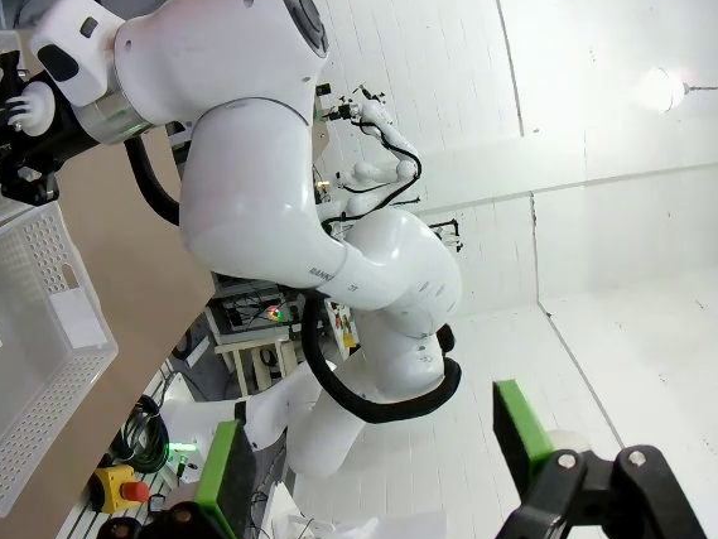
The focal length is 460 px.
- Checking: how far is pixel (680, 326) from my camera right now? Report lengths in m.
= 2.628
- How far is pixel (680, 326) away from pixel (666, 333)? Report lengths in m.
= 0.146
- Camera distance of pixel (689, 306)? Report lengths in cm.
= 279.1
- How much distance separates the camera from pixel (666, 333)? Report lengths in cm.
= 262.1
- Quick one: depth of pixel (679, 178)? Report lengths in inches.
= 118.1
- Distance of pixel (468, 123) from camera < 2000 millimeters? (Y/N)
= N
